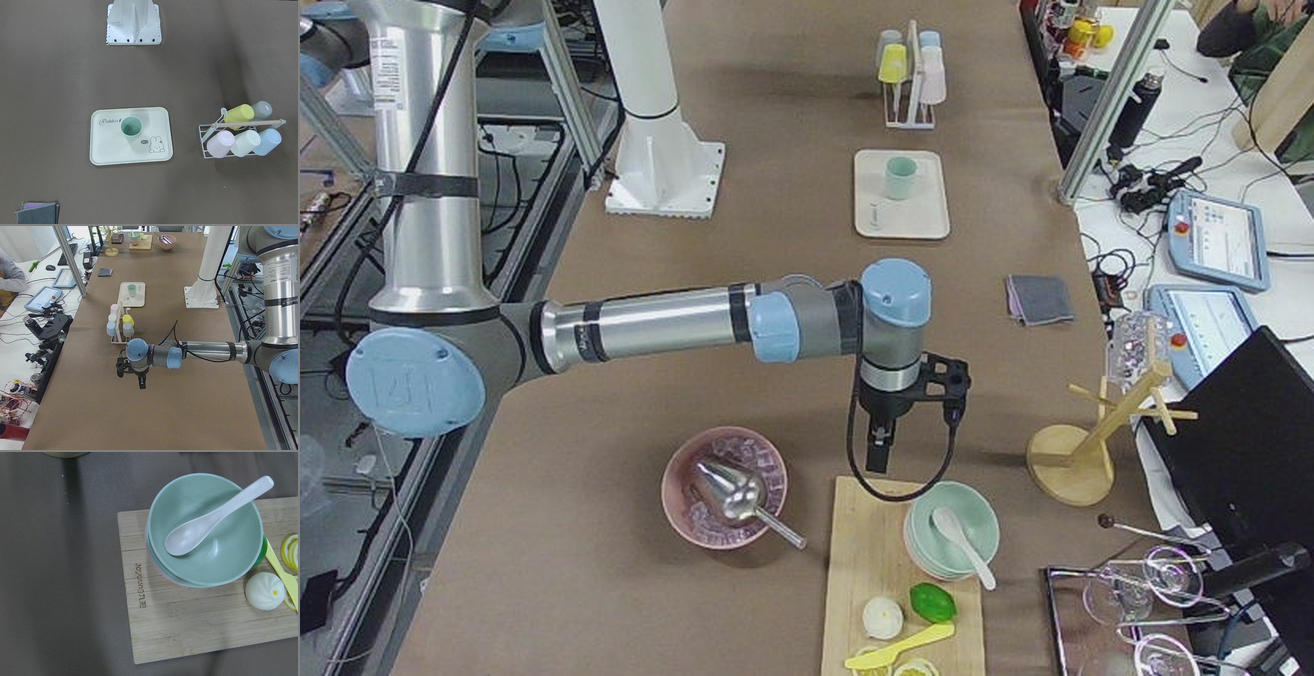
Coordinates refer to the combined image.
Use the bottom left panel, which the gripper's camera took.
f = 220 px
The range from the camera to the green bowl at pixel (233, 550) is 28.3 centimetres.
Pixel (216, 664) sits deeper in the scene than the white spoon at pixel (209, 522), by 7.6 centimetres.
The depth of pixel (67, 555) is 34.1 centimetres.
The direct distance between pixel (276, 579) and pixel (216, 664) works out to 16.5 centimetres.
As the crow flies, pixel (137, 461) to the white spoon at pixel (209, 522) is 18.0 centimetres.
The range from the camera to pixel (119, 468) is 36.2 centimetres.
